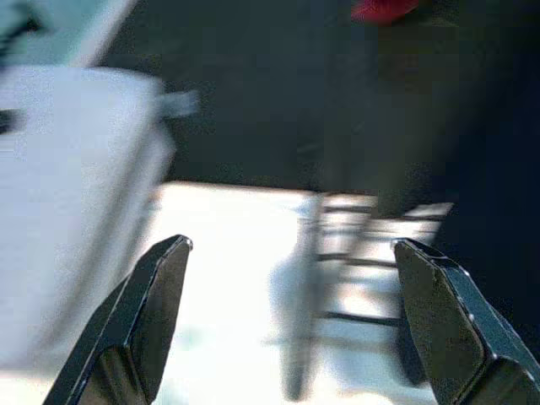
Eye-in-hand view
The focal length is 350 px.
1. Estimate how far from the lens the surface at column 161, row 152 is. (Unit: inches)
Somewhere near 30.0 inches.
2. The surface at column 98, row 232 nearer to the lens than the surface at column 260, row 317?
Yes.
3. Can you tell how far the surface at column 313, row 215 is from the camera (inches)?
I'd say 33.5 inches.
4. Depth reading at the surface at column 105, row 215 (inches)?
It's about 21.1 inches away.
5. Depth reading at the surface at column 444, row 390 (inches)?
Approximately 3.2 inches.
